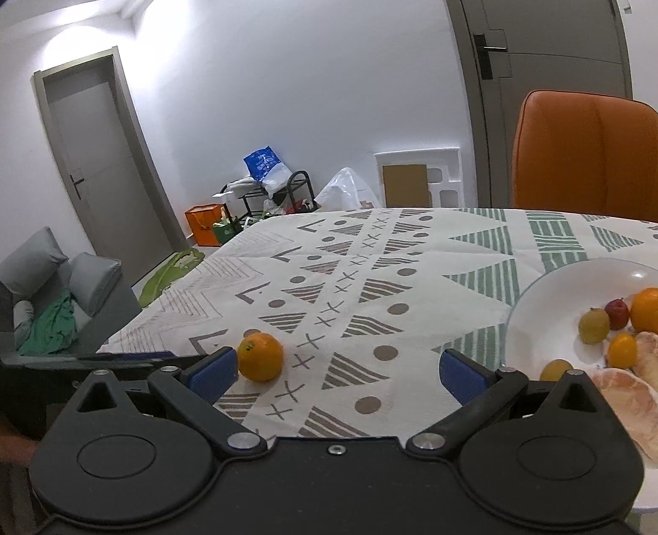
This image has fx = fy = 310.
Question: Tell me the distance from the viewpoint to the white bowl near [539, 300]. Reply in plain English.
Answer: About 191 millimetres.

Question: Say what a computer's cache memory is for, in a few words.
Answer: Quick access to frequently used data

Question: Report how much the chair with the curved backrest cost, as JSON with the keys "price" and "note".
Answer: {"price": null, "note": "can't be told from the photo"}

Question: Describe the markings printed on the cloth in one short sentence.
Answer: It has striped triangles, dots, chevrons and small crosses in grey and green.

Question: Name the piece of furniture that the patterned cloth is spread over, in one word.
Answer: Table

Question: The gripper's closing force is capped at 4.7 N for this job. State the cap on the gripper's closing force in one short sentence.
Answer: The closing force is capped at 4.7 N.

Question: Distance, the yellow-green fruit near [594, 325] to the white bowl near [539, 300]? Reply in plain English.
Answer: Close to 49 millimetres.

